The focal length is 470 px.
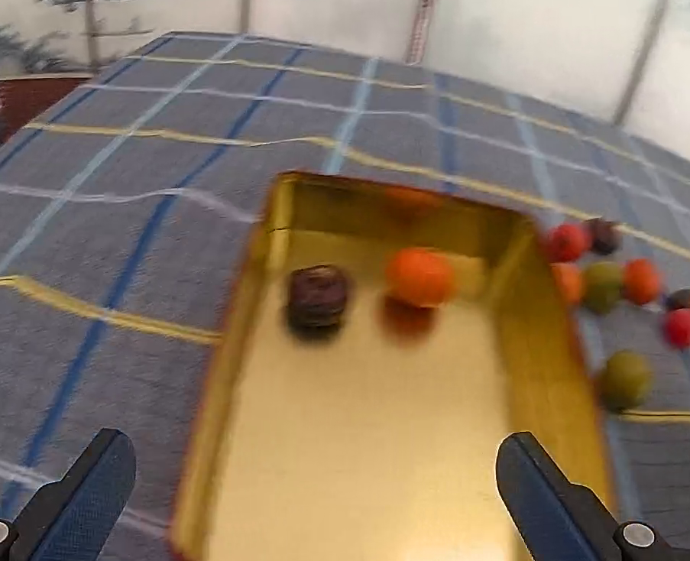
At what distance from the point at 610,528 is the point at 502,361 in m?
0.211

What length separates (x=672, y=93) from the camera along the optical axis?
820mm

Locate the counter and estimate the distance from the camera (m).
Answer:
(45, 241), 0.282 m

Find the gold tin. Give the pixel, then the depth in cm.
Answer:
[389,471], 21.4 cm

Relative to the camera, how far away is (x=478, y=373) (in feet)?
0.868

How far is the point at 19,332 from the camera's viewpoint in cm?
22.6

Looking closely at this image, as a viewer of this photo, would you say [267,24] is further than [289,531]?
Yes

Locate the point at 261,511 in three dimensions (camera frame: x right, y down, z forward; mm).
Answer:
(-36, 104, 190)

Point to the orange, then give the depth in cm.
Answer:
(419,277), 26.7 cm

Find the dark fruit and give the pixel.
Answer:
[319, 296]

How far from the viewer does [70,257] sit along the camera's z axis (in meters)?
0.264

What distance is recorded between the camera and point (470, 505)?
0.205m

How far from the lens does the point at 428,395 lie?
24.9 centimetres

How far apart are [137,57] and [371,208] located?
18.81 inches

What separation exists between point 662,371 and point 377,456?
0.229 m

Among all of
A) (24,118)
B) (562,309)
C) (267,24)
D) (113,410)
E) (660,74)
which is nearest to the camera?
(113,410)

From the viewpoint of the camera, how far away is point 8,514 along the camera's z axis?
155 mm

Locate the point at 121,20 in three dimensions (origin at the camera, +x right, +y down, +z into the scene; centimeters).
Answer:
(-63.6, -77.1, 110.6)

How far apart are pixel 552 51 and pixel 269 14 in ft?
2.258

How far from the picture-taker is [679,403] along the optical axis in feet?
0.866

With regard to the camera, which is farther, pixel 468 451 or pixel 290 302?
pixel 290 302
